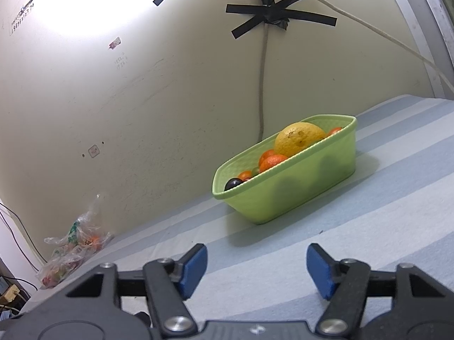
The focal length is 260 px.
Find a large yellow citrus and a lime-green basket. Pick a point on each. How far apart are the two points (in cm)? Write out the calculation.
Large yellow citrus: pixel (299, 139), depth ≈ 29.1 cm
Lime-green basket: pixel (297, 190), depth ≈ 26.5 cm
Offset across the image ≈ 5.8 cm
Depth offset = 29.1 - 26.5 = 2.6 cm
Straight-line distance = sqrt(offset across the image^2 + depth offset^2) = sqrt(5.8^2 + 2.6^2) = 6.4 cm
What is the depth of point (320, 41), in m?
0.439
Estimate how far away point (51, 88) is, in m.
0.495
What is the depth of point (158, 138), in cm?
53.6
